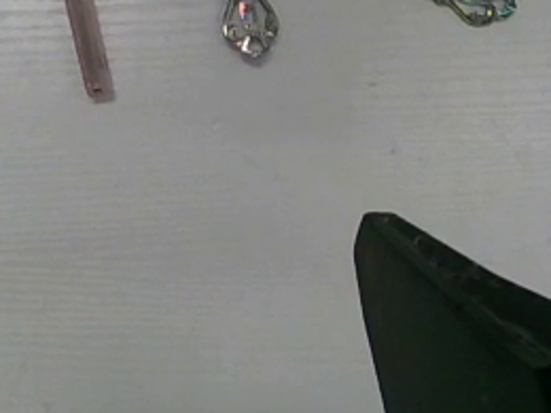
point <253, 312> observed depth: 31 cm
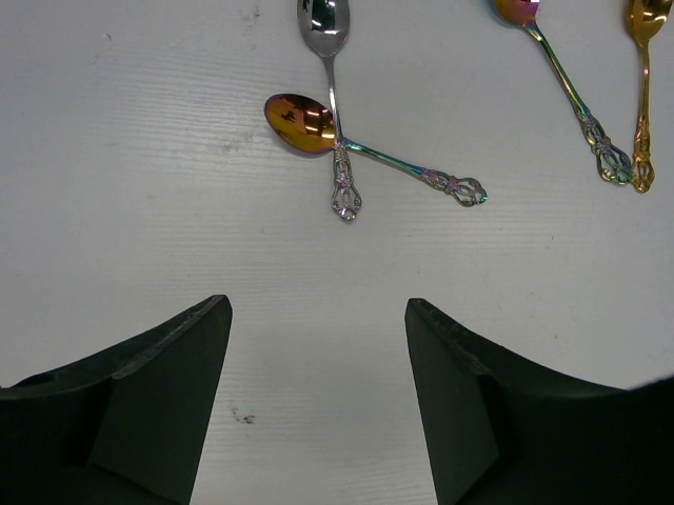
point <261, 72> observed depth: 27 cm
